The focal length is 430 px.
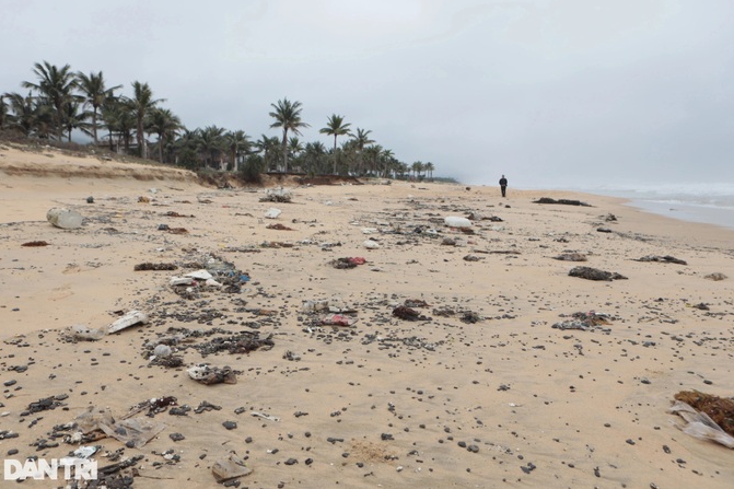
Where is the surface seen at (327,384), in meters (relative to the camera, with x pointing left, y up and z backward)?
(0.37, -1.33, -4.07)

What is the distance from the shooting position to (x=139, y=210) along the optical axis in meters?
15.0

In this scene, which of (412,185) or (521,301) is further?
(412,185)

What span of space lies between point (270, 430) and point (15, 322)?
12.5ft

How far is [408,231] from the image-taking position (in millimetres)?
14411

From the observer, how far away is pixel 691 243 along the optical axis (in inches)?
598

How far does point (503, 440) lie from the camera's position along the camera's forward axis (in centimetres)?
331

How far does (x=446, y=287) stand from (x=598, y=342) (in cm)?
291

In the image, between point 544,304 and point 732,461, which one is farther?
point 544,304

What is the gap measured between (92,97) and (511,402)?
5431 cm

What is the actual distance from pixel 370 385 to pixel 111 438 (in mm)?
2116

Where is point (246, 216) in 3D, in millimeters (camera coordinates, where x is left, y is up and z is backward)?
(4453, 1051, -15832)

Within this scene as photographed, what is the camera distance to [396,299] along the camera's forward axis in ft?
22.5

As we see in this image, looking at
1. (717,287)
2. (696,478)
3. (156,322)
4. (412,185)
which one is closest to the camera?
(696,478)

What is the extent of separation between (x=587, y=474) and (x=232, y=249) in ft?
27.8

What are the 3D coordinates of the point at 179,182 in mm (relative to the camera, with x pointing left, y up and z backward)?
(12949, 4313, -29596)

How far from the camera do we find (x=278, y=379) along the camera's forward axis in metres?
4.13

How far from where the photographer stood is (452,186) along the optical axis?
192ft

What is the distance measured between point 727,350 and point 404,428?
4.33m

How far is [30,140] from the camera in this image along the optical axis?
26.9 meters

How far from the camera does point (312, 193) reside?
103ft

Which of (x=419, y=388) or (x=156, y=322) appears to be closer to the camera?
(x=419, y=388)

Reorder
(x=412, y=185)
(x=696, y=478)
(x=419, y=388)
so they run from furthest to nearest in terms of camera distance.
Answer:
(x=412, y=185)
(x=419, y=388)
(x=696, y=478)
